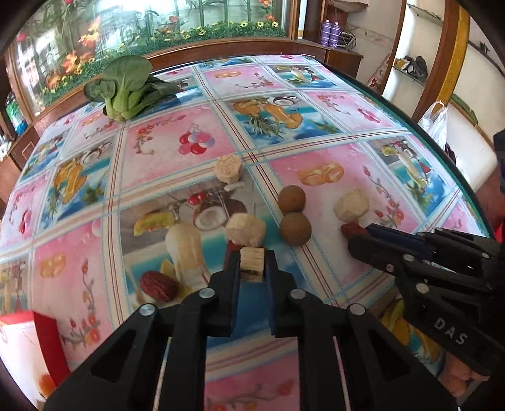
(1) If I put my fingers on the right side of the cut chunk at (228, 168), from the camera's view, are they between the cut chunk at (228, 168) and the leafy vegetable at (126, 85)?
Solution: No
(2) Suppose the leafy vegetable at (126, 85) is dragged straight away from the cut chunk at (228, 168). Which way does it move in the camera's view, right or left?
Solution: Left
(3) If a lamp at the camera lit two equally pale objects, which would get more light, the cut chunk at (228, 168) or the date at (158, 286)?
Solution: The date
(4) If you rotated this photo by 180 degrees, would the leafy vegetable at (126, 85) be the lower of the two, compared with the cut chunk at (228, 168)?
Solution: Yes
